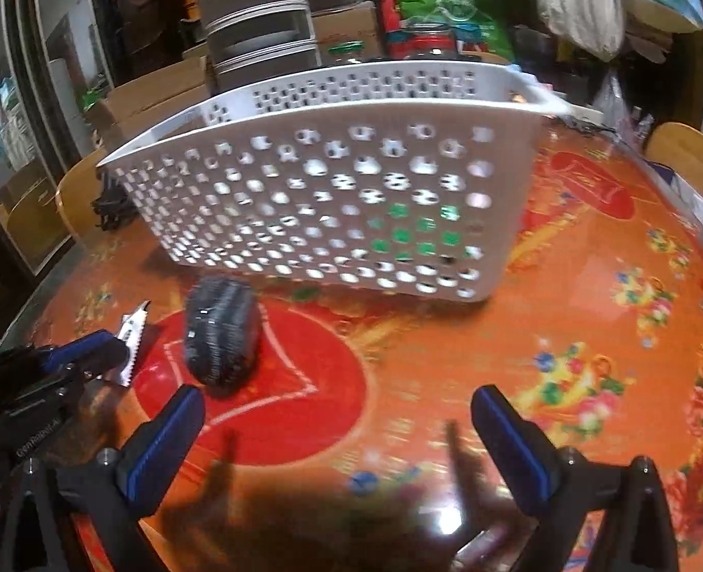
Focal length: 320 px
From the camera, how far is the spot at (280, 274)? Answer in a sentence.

The spot at (280, 274) lies at roughly 208 mm from the camera.

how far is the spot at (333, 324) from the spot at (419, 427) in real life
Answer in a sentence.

The real-world distance between the spot at (419, 427) and the spot at (333, 324) is approximately 82 mm.

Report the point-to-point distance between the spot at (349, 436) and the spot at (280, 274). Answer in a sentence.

In the real scene, the spot at (349, 436) and the spot at (280, 274) are separated by 115 mm, point to point.

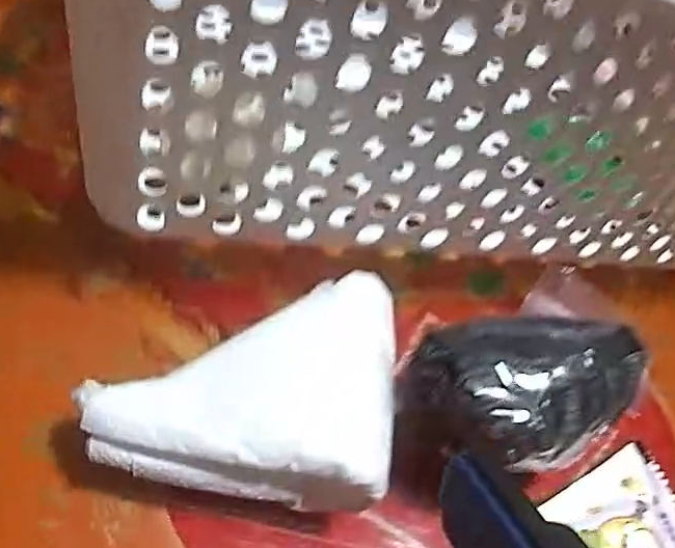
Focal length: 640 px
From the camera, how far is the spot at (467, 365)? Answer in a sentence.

The spot at (467, 365) lies at roughly 155 mm from the camera.

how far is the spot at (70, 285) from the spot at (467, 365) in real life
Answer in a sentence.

The real-world distance between the spot at (467, 365) and the spot at (70, 285) is approximately 120 mm.

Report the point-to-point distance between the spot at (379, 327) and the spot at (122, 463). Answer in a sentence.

In the real scene, the spot at (379, 327) and the spot at (122, 463) are separated by 76 mm, point to point.

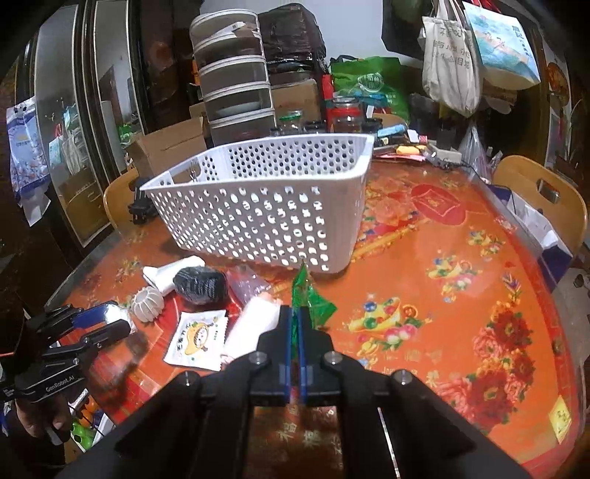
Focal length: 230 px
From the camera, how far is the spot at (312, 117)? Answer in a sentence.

The spot at (312, 117) lies at roughly 954 mm from the camera.

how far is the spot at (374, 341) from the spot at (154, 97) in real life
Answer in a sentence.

The real-world distance between the spot at (154, 97) and the spot at (374, 341) is approximately 1310 mm.

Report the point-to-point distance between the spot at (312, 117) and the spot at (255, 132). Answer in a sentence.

In the real scene, the spot at (312, 117) and the spot at (255, 132) are separated by 529 mm, point to point.

